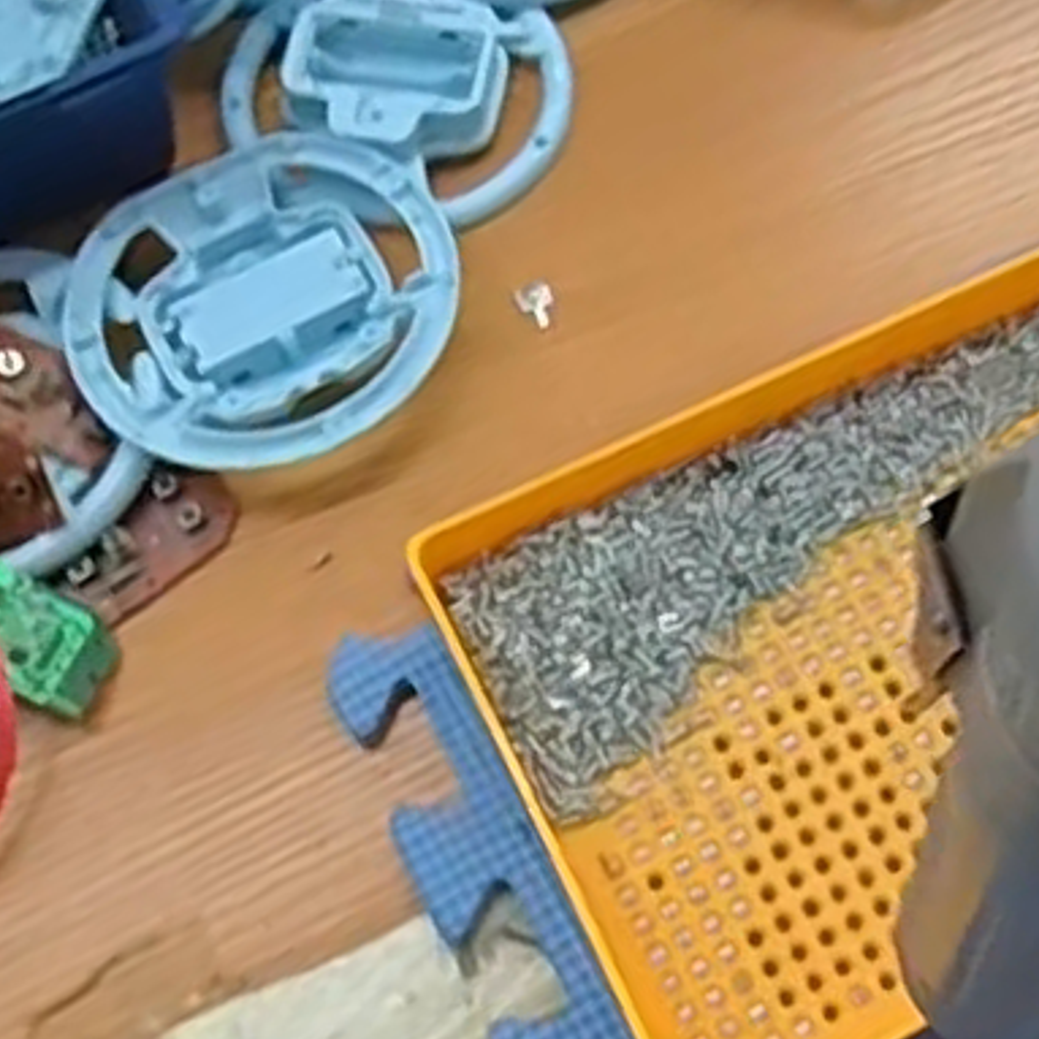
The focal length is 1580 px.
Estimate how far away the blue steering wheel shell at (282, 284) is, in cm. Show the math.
Edge pixels: (61, 305), (460, 305)
Actual size ~ 11.0 cm
Size in the image = 460 - 61 = 399 px
Depth = focal length * actual size / size in the image = 1580 * 11.0 / 399 = 43.6 cm
